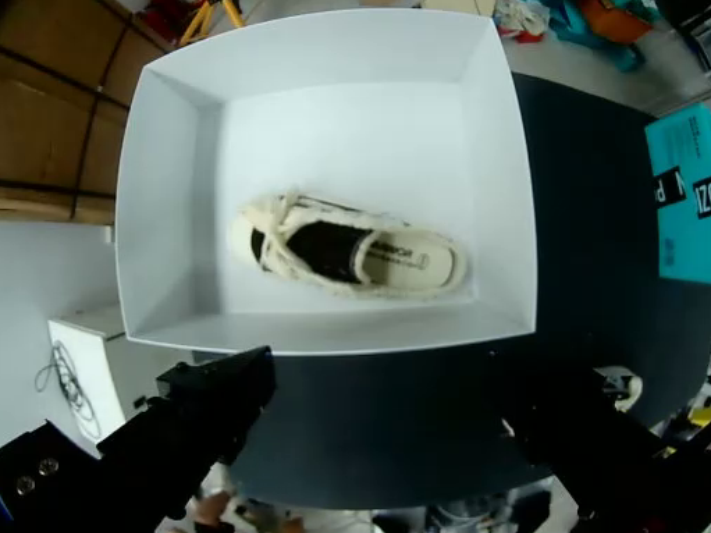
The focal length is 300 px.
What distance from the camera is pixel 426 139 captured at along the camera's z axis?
12.95 inches

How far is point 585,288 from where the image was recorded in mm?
327

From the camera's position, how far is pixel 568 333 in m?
0.332

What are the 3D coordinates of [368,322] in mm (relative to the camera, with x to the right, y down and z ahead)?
(12, 56, 291)

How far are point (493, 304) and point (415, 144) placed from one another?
20.9 cm

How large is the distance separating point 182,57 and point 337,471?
1.885 feet

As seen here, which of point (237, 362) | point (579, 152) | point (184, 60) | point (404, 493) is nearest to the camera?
point (237, 362)

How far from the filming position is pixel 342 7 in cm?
102.1

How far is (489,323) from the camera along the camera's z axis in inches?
9.32

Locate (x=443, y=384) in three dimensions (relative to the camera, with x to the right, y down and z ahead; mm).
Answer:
(110, 155, 348)

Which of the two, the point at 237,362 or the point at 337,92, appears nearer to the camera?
the point at 237,362

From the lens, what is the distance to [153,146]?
0.261m

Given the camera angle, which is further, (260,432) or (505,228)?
(260,432)

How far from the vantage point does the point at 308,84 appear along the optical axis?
0.325m

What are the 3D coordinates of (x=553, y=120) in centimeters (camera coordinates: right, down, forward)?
(28.2, -21.1, 31.5)

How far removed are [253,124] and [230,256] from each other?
0.578ft

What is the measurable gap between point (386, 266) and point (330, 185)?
11.7 centimetres

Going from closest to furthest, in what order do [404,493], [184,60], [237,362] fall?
[237,362]
[184,60]
[404,493]

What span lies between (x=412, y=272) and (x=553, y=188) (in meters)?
0.233

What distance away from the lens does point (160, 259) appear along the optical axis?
0.290 m

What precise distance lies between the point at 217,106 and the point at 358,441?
0.513m

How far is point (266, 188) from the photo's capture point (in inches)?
13.60

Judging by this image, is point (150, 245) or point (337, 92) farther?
point (337, 92)
